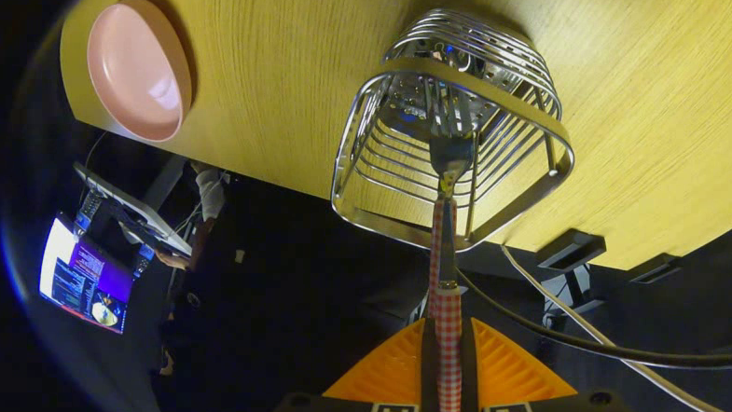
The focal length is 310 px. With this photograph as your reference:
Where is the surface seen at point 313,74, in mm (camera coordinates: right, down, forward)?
(-42, -104, 196)

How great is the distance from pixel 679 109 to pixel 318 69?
248mm

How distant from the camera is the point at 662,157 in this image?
0.477ft

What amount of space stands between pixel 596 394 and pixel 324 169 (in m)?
0.28

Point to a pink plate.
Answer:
(136, 70)

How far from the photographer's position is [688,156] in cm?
13.0

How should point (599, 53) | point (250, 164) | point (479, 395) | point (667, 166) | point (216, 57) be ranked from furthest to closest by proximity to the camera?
point (250, 164) → point (216, 57) → point (667, 166) → point (599, 53) → point (479, 395)

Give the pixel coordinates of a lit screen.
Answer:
(85,280)

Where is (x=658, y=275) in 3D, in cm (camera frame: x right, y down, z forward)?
(38.3, 11.6, 26.1)

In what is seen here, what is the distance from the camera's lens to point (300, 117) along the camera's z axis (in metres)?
0.24

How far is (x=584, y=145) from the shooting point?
0.17 metres

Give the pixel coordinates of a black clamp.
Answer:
(571, 251)

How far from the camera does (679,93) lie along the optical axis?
9.9cm

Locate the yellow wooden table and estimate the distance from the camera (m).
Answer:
(640, 41), 0.089 m

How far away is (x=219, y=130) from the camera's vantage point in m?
0.30

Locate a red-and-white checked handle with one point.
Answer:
(445, 303)

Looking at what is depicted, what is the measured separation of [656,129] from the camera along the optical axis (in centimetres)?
13.0

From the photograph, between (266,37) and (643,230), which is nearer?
(266,37)

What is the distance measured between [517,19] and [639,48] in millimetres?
74

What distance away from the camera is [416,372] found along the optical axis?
91 millimetres

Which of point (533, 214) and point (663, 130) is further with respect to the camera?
point (533, 214)

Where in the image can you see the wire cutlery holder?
[369, 128]

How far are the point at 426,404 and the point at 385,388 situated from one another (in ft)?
0.06
